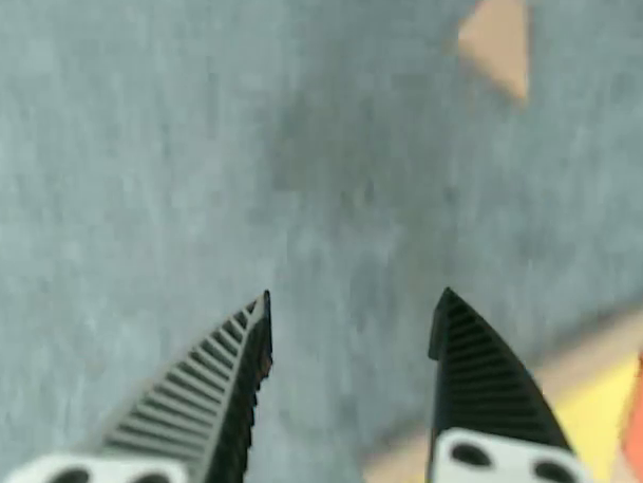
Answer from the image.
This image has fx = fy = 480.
Find the distance between the surface at <367, 70> and the camera. Give it in cm. Reply in plain English. -> The camera depth at the surface at <367, 70> is 16.0 centimeters.
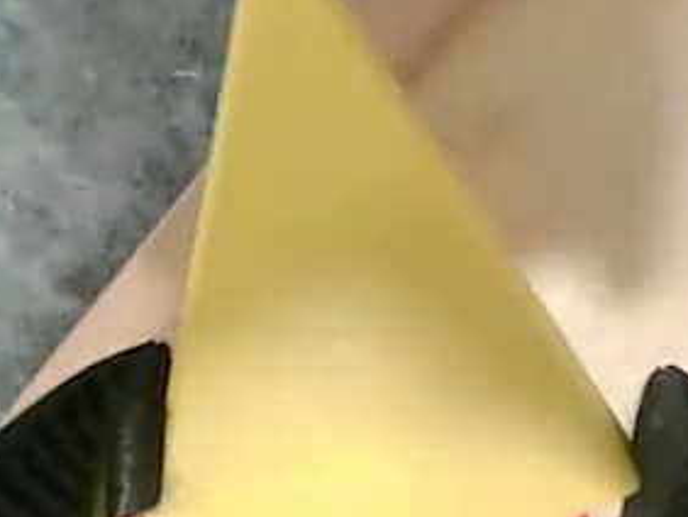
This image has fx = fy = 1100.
Find the distance between the surface at <335, 386> and the camera. Give it in cm. Reply in plain English. -> The camera depth at the surface at <335, 386> is 11.1 centimeters.
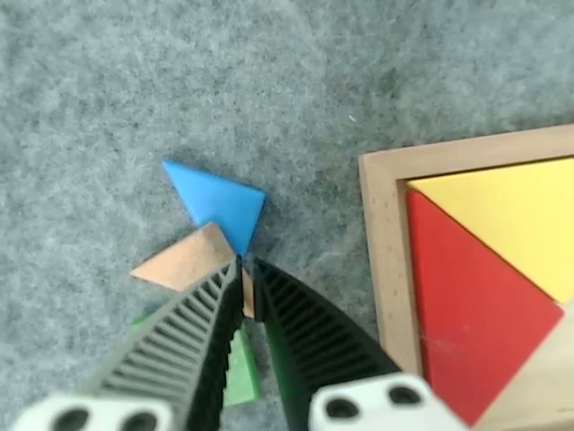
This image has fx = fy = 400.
Find the distance between the surface at <508, 310> and the camera. Give it in cm. Reply in plain English. -> The camera depth at the surface at <508, 310> is 13.5 centimeters.
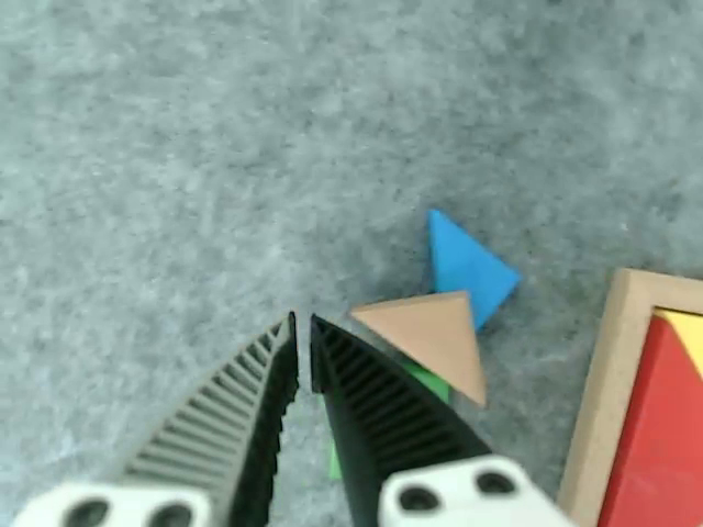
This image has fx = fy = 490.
Find the distance between the surface at <537, 206> and the camera. Give it in cm. Reply in plain English. -> The camera depth at the surface at <537, 206> is 14.2 centimeters.
